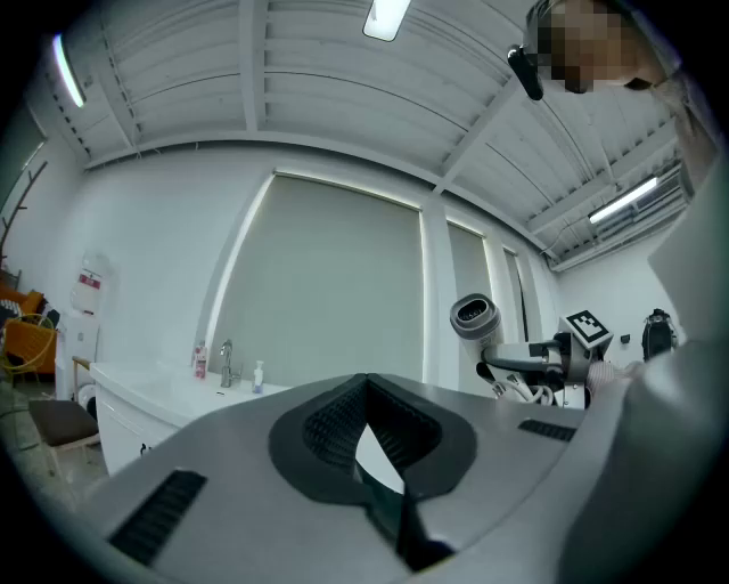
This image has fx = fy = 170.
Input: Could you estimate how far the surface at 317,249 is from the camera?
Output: 1.27 metres
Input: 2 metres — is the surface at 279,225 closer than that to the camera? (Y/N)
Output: Y
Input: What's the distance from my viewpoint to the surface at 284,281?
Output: 1.13 metres
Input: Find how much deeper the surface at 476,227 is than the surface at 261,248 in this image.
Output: 0.69 metres
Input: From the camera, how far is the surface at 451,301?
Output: 1.31 metres
